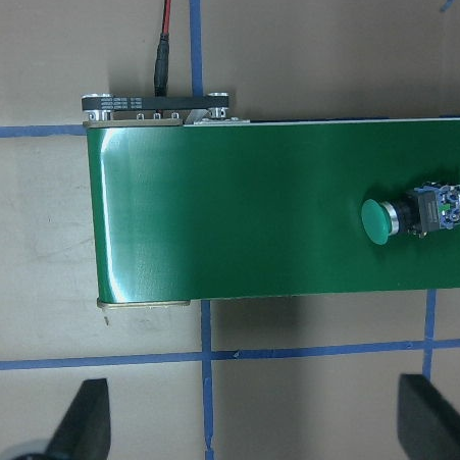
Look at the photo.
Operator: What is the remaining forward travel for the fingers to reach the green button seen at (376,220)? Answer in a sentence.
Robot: The remaining forward travel before the fingers are even with the green button seen at (376,220) is 23.8 centimeters.
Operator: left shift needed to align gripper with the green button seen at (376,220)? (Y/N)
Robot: N
